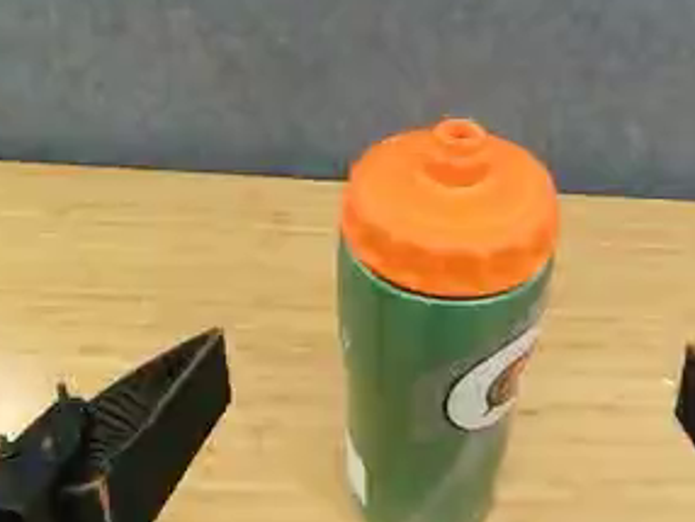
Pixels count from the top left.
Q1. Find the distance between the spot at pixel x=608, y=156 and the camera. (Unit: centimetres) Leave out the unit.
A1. 49.3

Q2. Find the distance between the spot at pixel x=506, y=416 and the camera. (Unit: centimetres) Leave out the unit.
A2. 22.5

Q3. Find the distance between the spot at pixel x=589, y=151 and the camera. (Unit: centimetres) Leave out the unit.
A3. 49.2

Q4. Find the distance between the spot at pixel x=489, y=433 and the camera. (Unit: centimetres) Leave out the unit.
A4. 22.2

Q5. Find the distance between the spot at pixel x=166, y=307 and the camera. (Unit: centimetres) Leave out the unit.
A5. 41.9

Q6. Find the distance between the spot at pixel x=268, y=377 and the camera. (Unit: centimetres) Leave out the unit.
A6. 37.3

